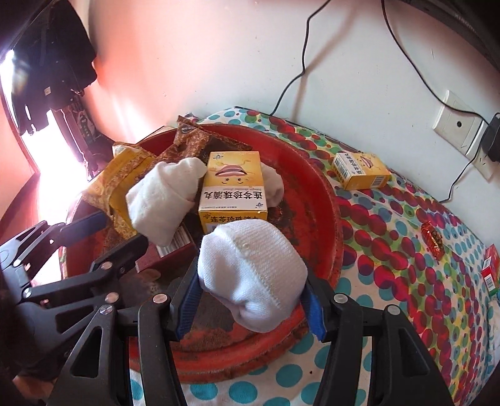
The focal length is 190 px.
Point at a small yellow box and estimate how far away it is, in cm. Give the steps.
Position in the image: (233, 195)
Endpoints: (201, 193), (263, 185)
Size in the image = √((263 − 201)² + (193 − 185)²) = 63 px
Real size ≈ 5.1 cm
Depth = focal length × real size / size in the image = 190 × 5.1 / 63 = 15.4 cm
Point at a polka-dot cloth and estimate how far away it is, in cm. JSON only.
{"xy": [387, 265], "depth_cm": 18.2}
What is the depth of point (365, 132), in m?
0.290
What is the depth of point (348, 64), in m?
0.219
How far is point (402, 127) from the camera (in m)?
0.232
